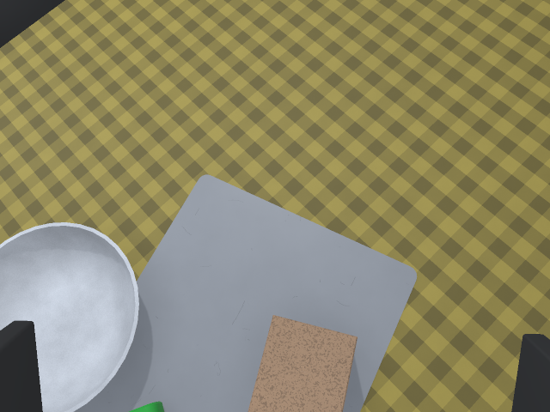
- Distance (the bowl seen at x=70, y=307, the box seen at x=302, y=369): 22.0 centimetres
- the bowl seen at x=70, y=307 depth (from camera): 39.3 centimetres
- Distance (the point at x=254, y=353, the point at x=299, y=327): 8.3 centimetres
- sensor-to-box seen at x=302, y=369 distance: 29.2 centimetres
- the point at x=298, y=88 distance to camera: 45.2 centimetres
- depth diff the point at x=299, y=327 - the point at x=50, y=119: -16.8 centimetres
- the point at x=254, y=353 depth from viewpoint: 36.8 centimetres
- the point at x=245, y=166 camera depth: 42.8 centimetres
